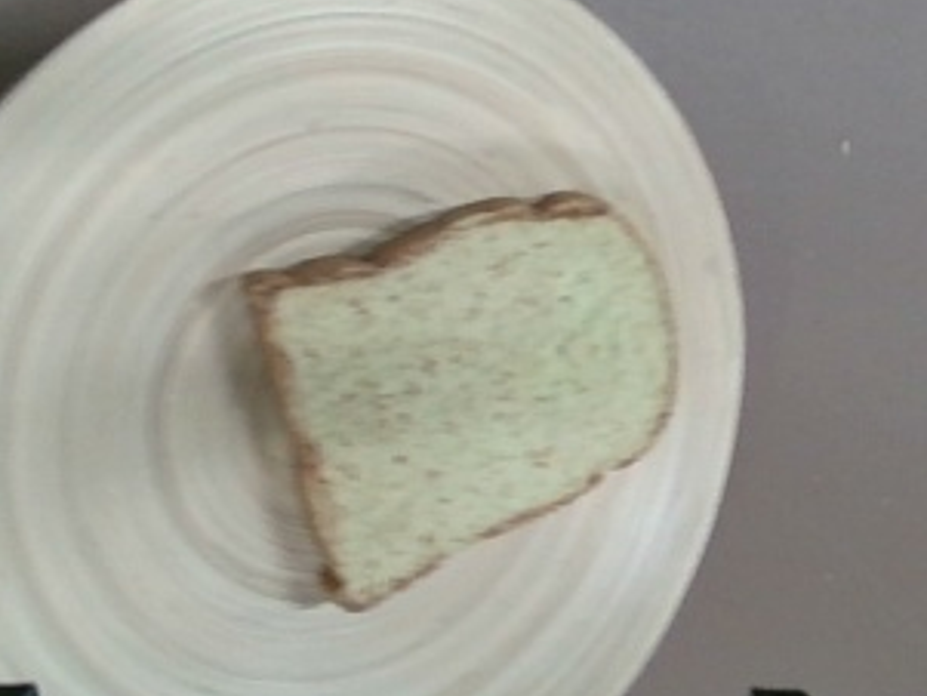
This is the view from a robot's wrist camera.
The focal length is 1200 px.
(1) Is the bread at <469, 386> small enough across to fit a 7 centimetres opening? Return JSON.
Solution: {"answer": false}
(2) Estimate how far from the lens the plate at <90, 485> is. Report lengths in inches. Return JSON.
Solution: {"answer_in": 13.8}
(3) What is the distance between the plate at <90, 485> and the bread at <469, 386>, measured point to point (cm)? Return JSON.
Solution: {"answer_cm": 12.4}
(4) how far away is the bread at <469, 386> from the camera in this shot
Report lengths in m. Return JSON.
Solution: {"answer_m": 0.398}
